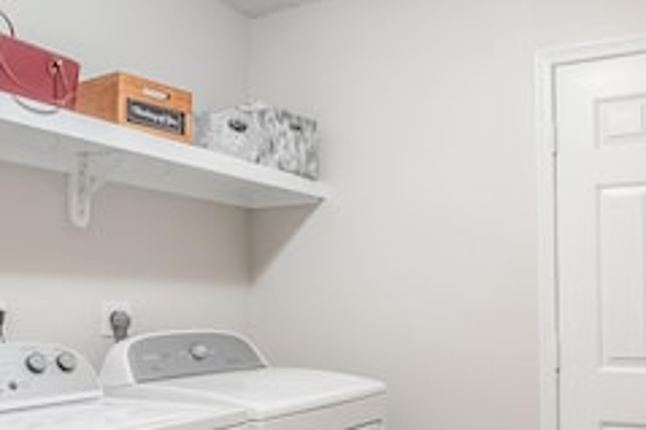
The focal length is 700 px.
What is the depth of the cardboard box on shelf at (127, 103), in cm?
203.3
